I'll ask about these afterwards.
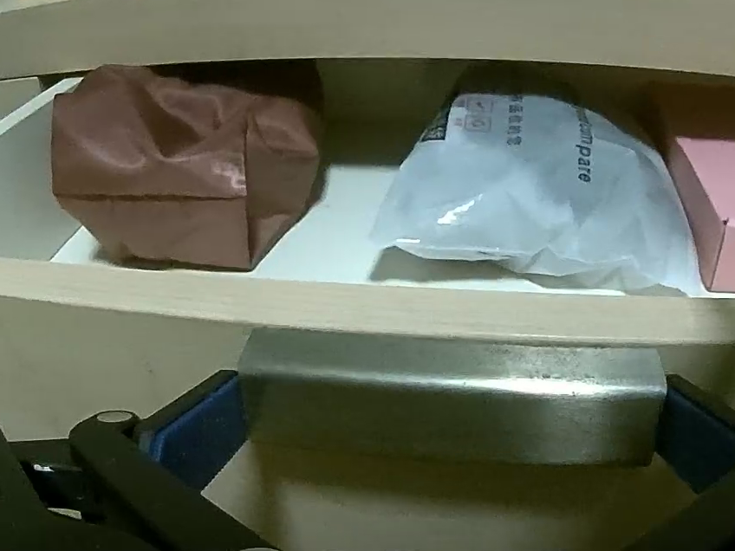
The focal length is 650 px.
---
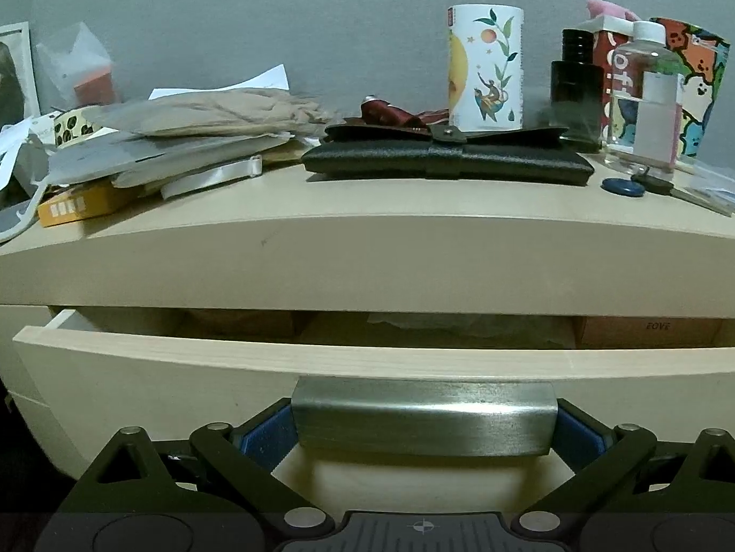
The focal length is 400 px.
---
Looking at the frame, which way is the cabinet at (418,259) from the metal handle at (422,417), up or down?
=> Up
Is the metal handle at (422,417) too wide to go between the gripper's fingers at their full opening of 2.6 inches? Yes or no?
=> No
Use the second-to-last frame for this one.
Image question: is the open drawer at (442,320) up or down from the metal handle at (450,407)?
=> Up
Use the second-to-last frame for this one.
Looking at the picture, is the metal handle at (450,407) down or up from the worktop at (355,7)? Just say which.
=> Down
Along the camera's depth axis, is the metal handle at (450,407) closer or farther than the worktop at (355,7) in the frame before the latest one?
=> Closer
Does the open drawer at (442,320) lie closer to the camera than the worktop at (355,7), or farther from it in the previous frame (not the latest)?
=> Closer
